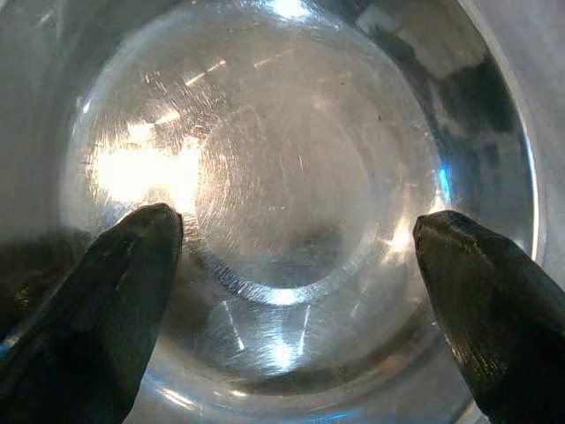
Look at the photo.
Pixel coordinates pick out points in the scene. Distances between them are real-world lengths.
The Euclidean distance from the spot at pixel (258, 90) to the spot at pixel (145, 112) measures 38 millimeters.
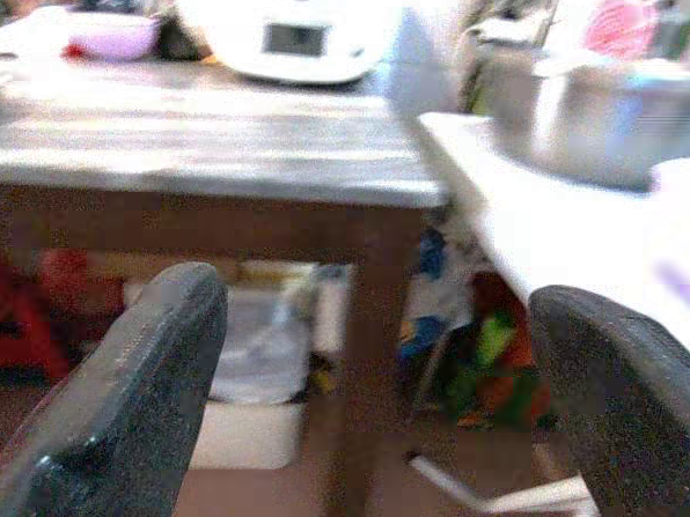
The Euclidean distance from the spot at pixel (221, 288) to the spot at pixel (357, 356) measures 421 millimeters.
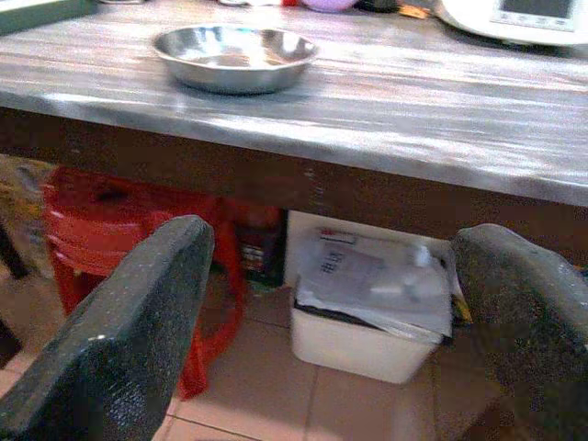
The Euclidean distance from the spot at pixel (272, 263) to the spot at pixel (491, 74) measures 750 millimeters.
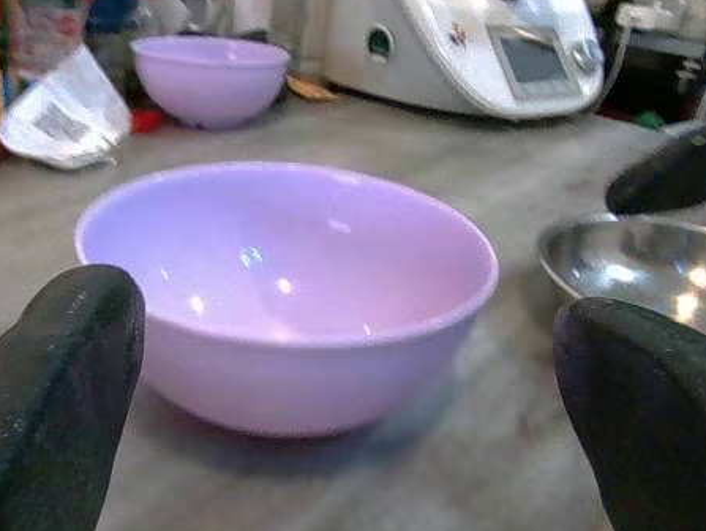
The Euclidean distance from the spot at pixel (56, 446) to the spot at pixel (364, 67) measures 692 millimeters.
